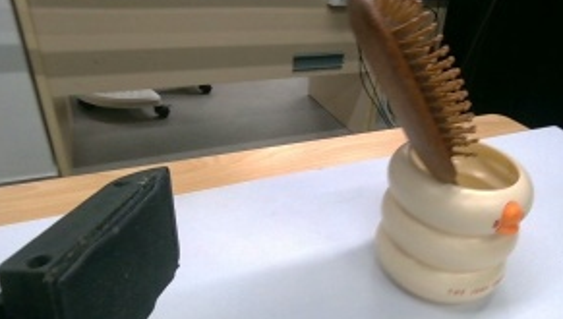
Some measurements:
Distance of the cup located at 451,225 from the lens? I'd say 262mm.
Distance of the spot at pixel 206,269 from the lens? I'd say 329mm.
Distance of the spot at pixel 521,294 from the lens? I'd say 309mm.
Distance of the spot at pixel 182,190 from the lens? I'd say 443mm.
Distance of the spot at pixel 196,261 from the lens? I'd say 335mm.
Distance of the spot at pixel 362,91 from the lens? I'd say 1773mm.
